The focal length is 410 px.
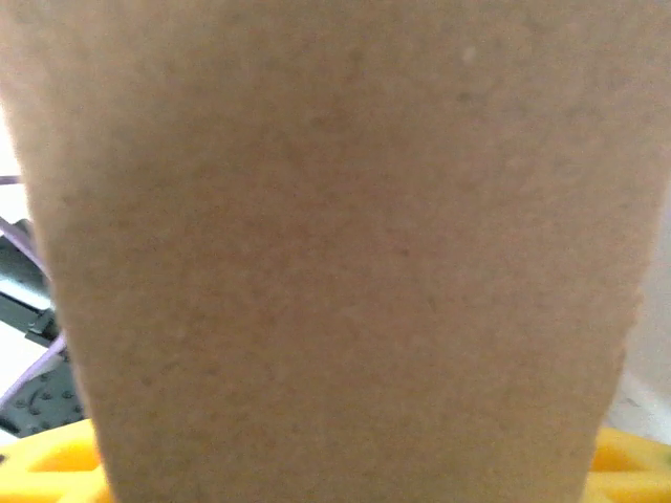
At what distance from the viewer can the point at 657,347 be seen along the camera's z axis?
0.308ft

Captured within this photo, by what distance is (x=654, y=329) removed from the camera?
0.09 metres

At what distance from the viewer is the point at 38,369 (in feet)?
1.01

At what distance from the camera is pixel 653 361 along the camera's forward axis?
95mm

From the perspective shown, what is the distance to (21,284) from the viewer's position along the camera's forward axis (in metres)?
0.30

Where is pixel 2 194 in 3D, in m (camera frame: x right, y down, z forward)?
(-0.476, -0.087, 0.585)

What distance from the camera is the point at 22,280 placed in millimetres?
296

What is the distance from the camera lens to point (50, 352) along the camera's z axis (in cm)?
30.9

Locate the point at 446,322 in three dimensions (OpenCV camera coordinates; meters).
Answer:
(0.014, 0.009, 0.053)

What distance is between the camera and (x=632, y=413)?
0.10 m

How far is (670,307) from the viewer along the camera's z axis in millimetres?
90

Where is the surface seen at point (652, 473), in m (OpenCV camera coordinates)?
(0.049, 0.034, 0.063)
